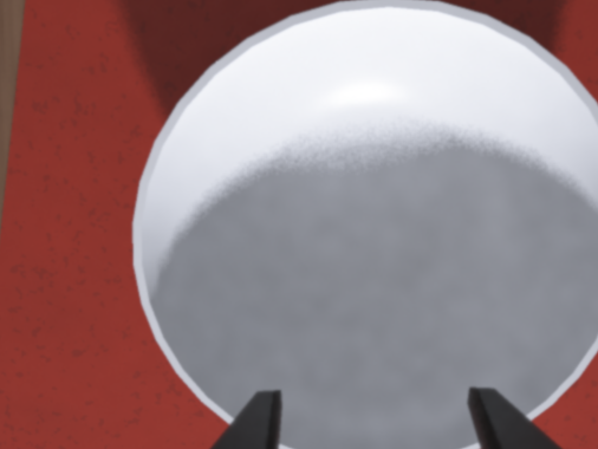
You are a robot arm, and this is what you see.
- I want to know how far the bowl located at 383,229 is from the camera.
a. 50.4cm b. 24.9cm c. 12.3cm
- b
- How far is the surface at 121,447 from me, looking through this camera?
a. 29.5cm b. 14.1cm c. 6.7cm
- a
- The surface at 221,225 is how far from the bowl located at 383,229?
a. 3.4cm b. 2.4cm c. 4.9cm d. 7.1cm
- d
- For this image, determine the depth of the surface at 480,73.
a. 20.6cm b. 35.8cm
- a
